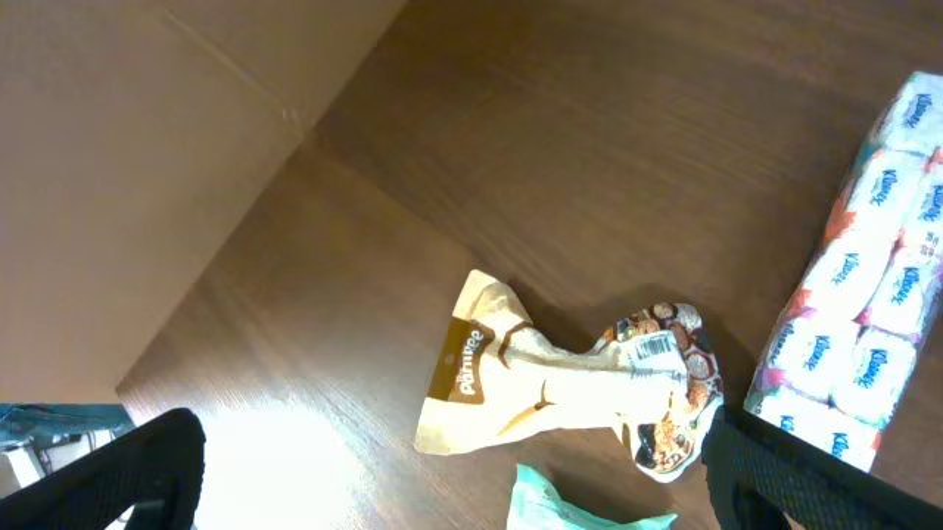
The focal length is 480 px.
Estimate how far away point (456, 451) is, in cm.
37.7
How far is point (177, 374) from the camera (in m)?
0.542
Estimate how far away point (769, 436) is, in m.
0.071
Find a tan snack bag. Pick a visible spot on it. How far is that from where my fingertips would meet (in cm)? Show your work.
Where the fingertips would meet: pixel (467, 435), depth ≈ 9.5 cm
Tan snack bag: pixel (516, 389), depth ≈ 36.0 cm
Ahead = object depth − fingertip depth = 36.0 − 9.5 = 26.5 cm
Right of the fingertips ≈ 3.4 cm
Down from the fingertips ≈ 5.9 cm
Total distance = √(ahead² + right² + down²) = √(26.5² + 3.4² + 5.9²) = 27.4 cm
